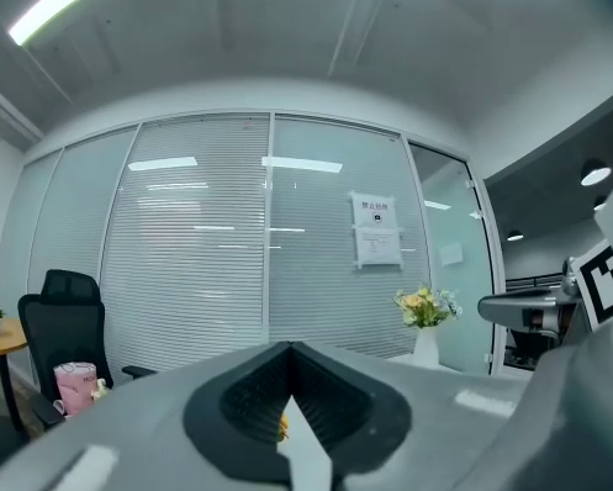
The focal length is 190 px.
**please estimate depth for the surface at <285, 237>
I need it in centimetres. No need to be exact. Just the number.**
101

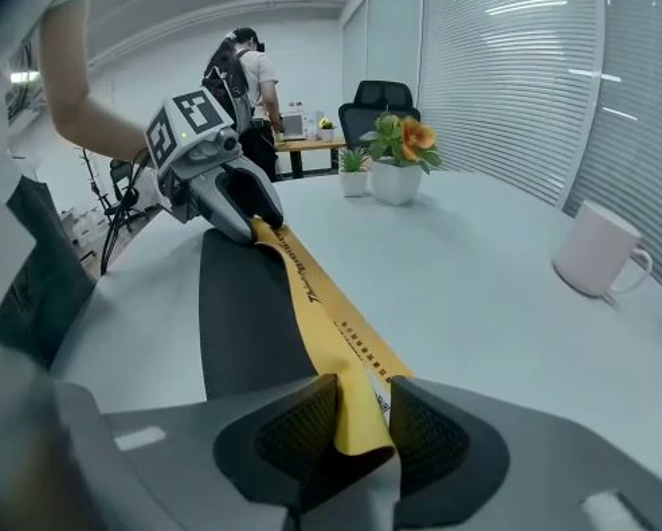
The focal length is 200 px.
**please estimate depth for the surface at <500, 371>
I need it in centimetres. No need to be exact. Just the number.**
10

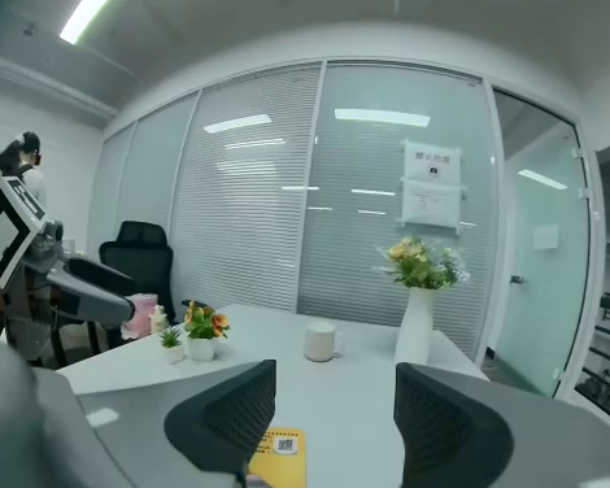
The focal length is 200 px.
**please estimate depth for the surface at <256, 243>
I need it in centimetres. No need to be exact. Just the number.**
115

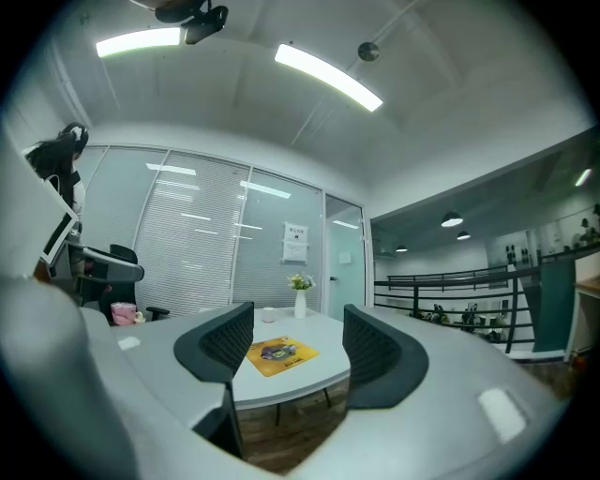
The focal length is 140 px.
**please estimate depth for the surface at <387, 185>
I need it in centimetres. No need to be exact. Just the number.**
214

